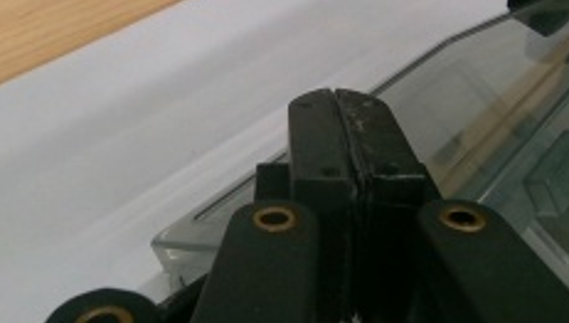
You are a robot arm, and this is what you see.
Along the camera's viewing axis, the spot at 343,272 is 3.3 in out.
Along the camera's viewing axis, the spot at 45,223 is 8.9 in out.
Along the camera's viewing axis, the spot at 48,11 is 11.5 in out.
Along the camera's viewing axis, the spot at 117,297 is 2.5 in out.
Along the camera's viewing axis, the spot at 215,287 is 2.5 in out.
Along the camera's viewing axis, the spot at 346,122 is 4.0 in out.
